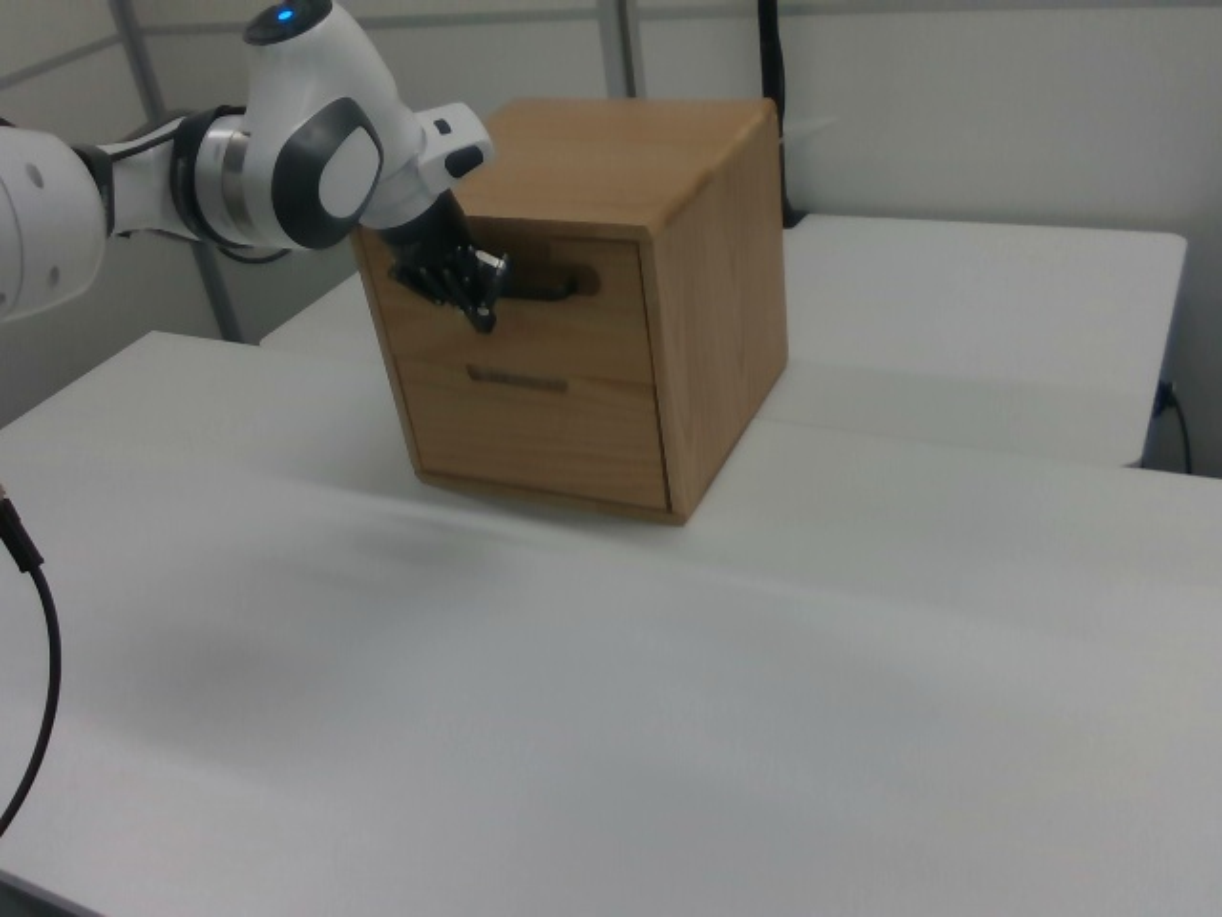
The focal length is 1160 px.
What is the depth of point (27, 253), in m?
0.630
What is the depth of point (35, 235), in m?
0.627
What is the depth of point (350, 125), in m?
0.839
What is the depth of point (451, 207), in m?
0.988
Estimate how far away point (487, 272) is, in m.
1.035
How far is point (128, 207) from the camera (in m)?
0.827
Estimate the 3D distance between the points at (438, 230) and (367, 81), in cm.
15.1
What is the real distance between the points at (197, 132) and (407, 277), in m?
0.261
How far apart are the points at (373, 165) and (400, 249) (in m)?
0.132
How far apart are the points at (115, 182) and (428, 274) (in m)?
0.296
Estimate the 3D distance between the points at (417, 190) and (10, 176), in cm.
36.4
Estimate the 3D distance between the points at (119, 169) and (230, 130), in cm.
8.1
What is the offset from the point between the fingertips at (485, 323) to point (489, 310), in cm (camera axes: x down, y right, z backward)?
-1.0, 0.6, 2.3
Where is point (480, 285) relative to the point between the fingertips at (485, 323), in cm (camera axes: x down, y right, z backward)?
-3.0, -0.1, 4.5
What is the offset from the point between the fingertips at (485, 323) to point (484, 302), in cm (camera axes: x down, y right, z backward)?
-1.3, 0.4, 5.8
